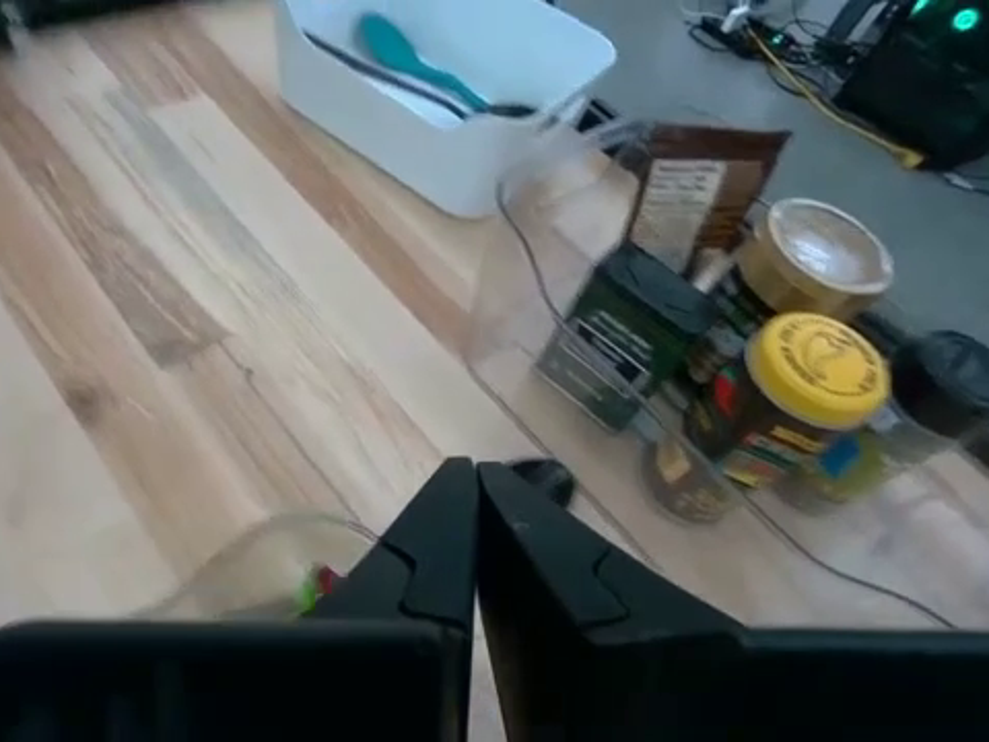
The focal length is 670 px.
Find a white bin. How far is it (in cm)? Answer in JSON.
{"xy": [526, 54], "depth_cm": 45.8}
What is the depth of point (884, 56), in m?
2.214
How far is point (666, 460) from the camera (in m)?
0.324
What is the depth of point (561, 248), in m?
0.430
